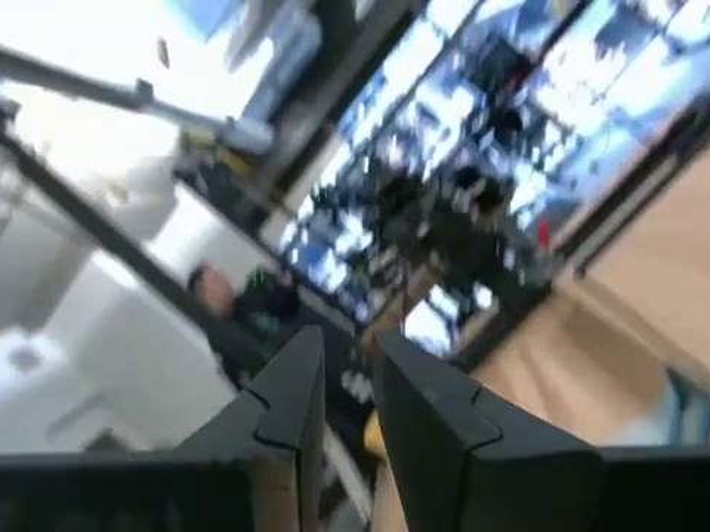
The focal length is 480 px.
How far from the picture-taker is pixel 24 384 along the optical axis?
3548 mm

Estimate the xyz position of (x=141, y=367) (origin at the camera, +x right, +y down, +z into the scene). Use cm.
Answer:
(-181.7, 86.2, 394.3)

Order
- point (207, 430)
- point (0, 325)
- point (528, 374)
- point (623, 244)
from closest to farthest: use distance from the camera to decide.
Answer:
point (207, 430) → point (623, 244) → point (528, 374) → point (0, 325)

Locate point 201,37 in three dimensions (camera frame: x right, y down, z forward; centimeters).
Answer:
(-101.9, -152.0, 310.4)

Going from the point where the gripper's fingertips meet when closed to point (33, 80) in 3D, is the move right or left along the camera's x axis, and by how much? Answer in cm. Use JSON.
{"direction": "left", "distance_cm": 134.6}

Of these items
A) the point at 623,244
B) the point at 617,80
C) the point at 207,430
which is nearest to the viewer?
the point at 207,430

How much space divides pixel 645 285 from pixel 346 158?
3772 mm

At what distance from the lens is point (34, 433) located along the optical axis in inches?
131.79

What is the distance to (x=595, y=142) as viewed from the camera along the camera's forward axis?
12.578 ft

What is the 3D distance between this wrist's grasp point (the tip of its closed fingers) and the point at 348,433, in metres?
0.749

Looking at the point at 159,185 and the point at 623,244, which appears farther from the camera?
the point at 159,185

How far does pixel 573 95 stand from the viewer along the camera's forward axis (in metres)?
3.829

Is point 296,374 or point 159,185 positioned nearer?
point 296,374

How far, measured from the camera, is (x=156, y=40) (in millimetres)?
2839

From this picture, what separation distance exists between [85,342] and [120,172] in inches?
68.73

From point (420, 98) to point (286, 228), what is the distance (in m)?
1.526

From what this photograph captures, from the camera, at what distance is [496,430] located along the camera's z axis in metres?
0.064

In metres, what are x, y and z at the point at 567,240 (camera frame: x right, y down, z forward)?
(0.322, -0.040, 0.764)

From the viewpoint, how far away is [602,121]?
3.805 m

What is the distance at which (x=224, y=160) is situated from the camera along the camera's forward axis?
152.70 inches

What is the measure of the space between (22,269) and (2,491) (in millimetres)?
3989

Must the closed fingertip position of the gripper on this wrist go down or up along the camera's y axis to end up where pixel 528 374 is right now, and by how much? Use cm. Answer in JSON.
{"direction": "down", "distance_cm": 11.6}

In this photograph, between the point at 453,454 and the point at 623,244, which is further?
the point at 623,244

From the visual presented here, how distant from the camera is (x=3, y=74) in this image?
1.736m

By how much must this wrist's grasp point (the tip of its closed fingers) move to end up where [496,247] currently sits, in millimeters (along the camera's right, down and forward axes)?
(205, -45, 619)

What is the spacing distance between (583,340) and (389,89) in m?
3.745

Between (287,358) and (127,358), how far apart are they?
4387mm
